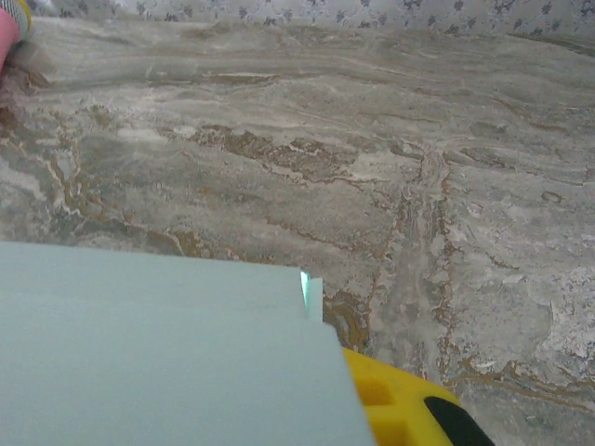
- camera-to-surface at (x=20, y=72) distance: 307mm
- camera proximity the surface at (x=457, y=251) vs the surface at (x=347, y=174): the surface at (x=457, y=251)
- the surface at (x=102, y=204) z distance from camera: 221mm
